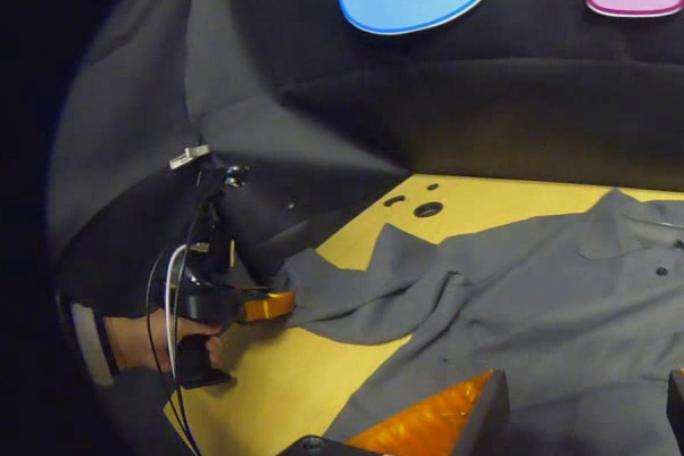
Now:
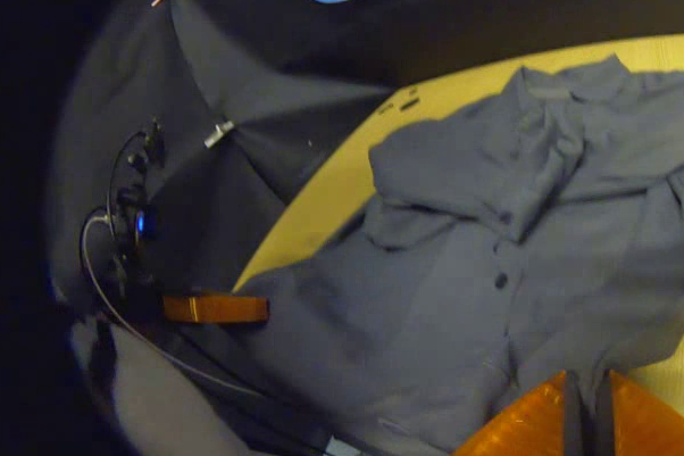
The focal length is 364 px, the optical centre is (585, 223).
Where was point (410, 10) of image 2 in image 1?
[466, 80]
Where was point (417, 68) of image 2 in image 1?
[446, 157]
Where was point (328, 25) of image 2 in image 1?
[354, 61]
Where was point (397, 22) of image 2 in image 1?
[442, 89]
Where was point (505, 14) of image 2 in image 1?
[590, 125]
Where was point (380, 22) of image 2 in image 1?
[419, 81]
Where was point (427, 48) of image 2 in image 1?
[470, 136]
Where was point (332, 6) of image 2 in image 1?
[365, 36]
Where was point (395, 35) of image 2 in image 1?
[433, 106]
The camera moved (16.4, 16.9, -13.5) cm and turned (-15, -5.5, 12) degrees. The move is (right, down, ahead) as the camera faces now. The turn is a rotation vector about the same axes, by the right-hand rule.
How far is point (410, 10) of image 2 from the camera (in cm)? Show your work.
In image 1: (466, 80)
Lens distortion: too large to triangulate
Estimated depth ≈ 56.2 cm
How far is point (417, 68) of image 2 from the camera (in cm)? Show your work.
In image 1: (446, 157)
Lens distortion: too large to triangulate
Estimated depth ≈ 72.5 cm
